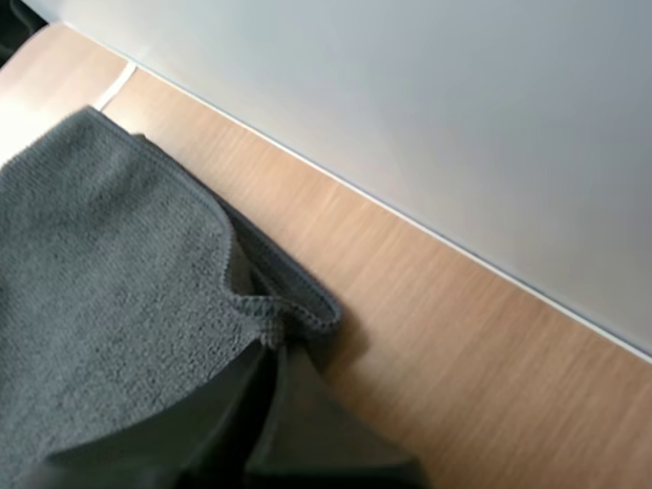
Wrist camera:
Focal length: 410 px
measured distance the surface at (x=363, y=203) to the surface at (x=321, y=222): 1.7 cm
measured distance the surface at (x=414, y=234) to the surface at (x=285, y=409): 7.3 cm
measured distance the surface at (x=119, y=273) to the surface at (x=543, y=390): 15.5 cm
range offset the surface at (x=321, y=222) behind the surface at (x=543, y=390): 5.2 cm
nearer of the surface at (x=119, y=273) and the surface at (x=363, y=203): The surface at (x=363, y=203)
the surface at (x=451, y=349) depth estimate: 10.9 cm
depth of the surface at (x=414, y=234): 12.8 cm
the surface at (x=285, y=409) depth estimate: 7.3 cm
